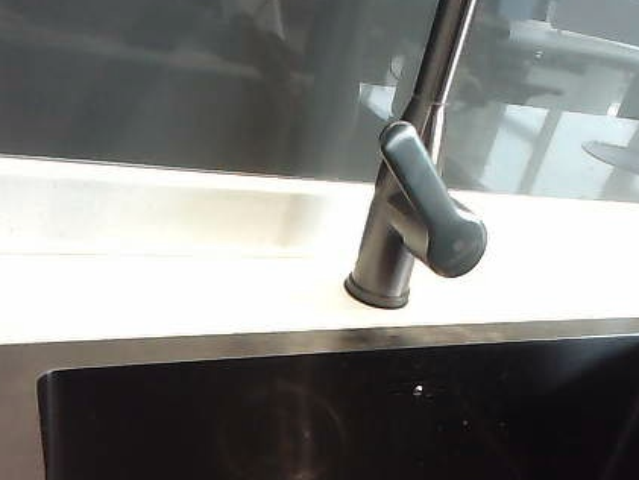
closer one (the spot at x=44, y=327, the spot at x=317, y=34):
The spot at x=44, y=327.
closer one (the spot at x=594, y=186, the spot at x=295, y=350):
The spot at x=295, y=350.
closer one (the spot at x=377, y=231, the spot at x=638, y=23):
The spot at x=377, y=231.
